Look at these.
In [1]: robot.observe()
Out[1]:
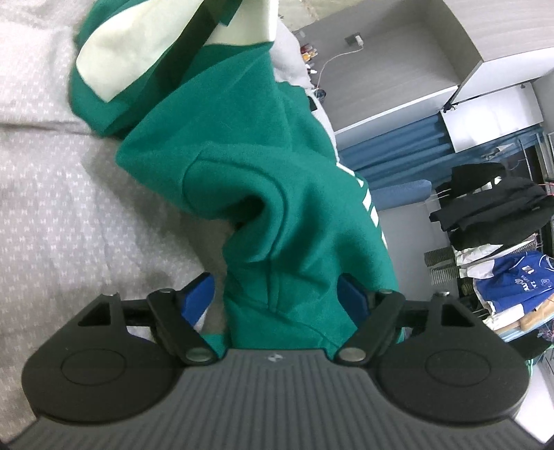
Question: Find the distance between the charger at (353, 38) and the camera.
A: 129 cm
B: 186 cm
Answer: A

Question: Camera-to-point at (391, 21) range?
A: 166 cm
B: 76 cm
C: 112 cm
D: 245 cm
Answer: C

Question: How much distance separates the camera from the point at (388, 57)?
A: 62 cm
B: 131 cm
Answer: B

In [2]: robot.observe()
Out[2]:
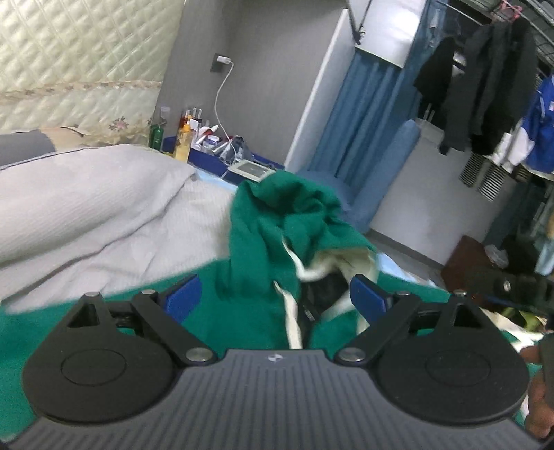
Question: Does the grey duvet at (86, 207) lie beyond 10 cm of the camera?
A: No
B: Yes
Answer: B

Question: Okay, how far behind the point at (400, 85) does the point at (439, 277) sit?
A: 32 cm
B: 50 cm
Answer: A

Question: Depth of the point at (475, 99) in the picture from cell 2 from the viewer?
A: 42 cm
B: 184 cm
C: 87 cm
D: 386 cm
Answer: C

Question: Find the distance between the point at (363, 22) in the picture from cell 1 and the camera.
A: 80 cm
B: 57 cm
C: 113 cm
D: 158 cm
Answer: C

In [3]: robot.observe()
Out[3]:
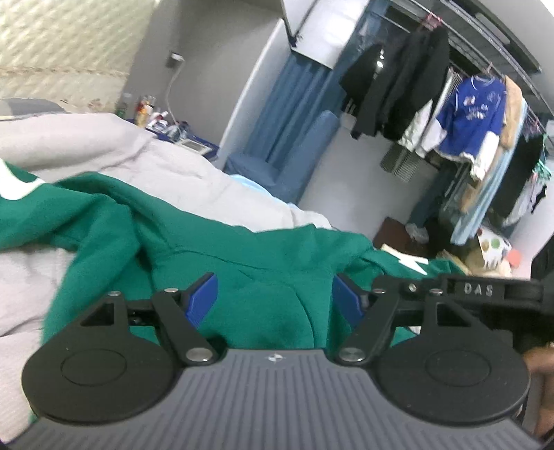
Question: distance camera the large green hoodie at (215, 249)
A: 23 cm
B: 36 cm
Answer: B

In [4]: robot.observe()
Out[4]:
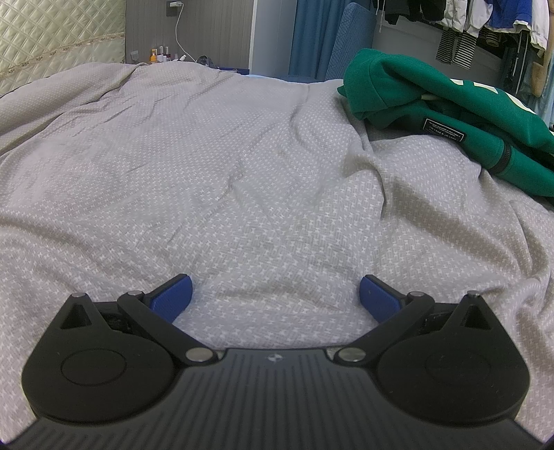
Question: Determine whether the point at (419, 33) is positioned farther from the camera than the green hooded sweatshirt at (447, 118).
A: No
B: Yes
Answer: B

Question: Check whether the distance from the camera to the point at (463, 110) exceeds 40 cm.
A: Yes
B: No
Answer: B

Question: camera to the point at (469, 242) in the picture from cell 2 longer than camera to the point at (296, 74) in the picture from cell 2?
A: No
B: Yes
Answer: B

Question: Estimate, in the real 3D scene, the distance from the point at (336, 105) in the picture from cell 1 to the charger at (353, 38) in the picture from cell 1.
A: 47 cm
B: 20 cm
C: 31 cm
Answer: A

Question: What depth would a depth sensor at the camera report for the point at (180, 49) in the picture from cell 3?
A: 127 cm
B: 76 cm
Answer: A

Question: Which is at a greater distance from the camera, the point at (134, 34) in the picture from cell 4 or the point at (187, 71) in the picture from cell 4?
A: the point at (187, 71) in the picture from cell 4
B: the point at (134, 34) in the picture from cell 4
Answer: B

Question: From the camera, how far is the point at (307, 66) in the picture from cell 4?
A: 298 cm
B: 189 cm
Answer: B

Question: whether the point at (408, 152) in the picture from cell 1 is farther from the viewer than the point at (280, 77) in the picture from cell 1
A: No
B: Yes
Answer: B

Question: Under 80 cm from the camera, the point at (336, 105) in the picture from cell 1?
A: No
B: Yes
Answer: A

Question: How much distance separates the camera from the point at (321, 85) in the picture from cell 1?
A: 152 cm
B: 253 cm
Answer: A

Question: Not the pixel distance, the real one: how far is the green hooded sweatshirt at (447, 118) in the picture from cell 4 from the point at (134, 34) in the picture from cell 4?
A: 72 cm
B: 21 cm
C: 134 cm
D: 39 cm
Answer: C

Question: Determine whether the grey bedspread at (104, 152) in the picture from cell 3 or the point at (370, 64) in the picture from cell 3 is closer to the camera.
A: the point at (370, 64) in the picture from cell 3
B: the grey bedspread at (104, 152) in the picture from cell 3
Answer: B

